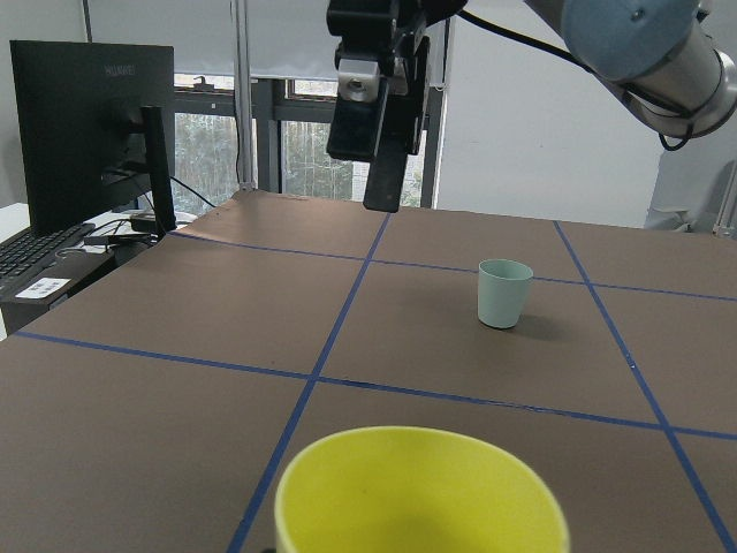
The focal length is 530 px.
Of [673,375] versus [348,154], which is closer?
[348,154]

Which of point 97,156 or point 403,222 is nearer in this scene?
point 97,156

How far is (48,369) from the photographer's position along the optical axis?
0.618m

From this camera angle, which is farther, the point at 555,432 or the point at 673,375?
the point at 673,375

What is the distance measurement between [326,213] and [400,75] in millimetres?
977

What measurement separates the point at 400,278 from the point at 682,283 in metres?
0.525

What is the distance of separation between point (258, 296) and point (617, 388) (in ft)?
1.694

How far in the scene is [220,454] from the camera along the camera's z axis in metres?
0.508

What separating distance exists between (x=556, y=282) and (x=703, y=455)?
43.4cm

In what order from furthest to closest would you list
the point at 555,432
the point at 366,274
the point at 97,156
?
the point at 97,156 → the point at 366,274 → the point at 555,432

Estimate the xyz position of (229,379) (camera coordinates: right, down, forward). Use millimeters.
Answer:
(-161, 117, 621)

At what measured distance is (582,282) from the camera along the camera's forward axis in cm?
95.2

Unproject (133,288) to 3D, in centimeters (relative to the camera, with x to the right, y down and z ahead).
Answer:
(-36.3, 1.5, 82.4)

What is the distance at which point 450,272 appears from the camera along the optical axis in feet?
3.154

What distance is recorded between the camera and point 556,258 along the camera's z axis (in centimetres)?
106.0

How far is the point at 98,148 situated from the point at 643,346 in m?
0.995

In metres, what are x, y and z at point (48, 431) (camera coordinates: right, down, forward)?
(-0.313, 0.149, 0.521)

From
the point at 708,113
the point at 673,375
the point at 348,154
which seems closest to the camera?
the point at 348,154

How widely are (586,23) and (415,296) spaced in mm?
564

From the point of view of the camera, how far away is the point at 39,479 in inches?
18.29

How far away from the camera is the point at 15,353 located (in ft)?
2.108

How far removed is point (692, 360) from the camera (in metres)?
0.729

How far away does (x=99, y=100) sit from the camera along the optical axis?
989 mm
